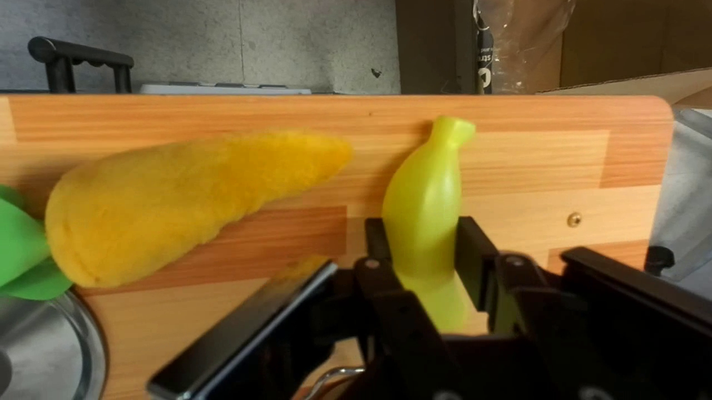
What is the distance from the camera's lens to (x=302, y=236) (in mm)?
169

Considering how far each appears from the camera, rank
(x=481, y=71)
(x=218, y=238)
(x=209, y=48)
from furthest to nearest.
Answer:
(x=209, y=48)
(x=481, y=71)
(x=218, y=238)

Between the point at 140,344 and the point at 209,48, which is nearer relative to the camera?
the point at 140,344

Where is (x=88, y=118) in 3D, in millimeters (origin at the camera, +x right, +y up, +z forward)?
(-92, 28, 141)

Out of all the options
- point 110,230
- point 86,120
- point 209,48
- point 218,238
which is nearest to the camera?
point 110,230

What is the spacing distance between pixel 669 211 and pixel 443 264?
1.098 meters

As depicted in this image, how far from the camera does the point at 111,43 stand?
0.643 metres

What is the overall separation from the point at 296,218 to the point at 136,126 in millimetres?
67

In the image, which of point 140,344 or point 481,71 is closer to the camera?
point 140,344

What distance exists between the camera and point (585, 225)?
0.651 feet

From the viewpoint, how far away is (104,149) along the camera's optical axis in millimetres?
144

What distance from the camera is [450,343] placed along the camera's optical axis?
90 millimetres

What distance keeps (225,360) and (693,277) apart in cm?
128.4

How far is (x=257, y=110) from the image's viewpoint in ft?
0.501

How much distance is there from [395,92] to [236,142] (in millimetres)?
658

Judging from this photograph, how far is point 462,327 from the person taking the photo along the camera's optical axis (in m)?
0.164

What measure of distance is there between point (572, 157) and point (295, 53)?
61.3cm

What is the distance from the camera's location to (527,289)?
0.349 ft

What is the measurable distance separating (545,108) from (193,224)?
0.493 feet

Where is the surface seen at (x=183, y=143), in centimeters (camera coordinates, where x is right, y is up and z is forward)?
(-5.8, 1.9, 13.8)

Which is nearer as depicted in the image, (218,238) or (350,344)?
(350,344)

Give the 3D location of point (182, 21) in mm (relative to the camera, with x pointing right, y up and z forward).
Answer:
(-279, 289, 659)

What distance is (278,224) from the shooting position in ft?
0.544
